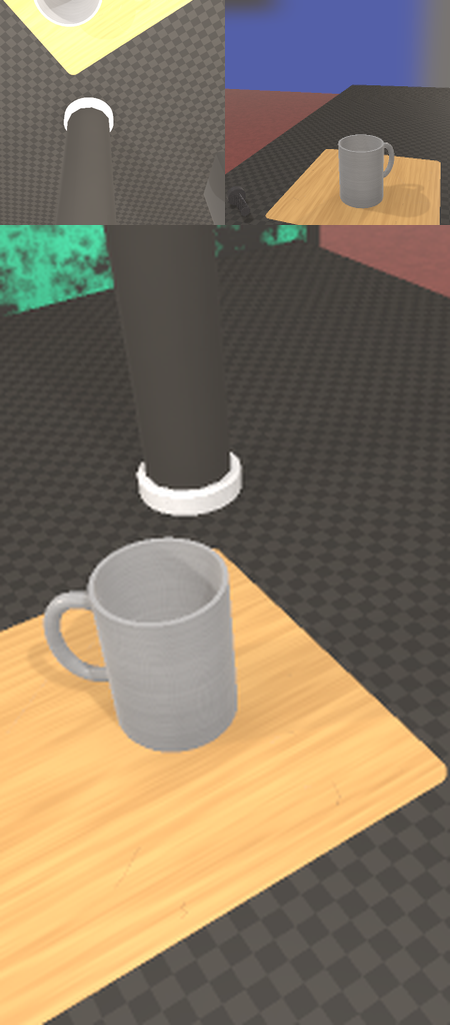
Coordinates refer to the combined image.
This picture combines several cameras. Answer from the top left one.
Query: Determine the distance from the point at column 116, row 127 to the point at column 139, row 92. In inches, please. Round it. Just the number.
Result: 3
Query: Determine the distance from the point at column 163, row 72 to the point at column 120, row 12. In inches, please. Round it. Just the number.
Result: 5
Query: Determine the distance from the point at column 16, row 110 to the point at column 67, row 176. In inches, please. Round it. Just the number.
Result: 8
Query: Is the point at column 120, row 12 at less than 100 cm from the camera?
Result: Yes
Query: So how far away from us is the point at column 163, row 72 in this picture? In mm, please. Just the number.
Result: 537
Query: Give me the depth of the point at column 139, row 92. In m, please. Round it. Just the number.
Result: 0.56
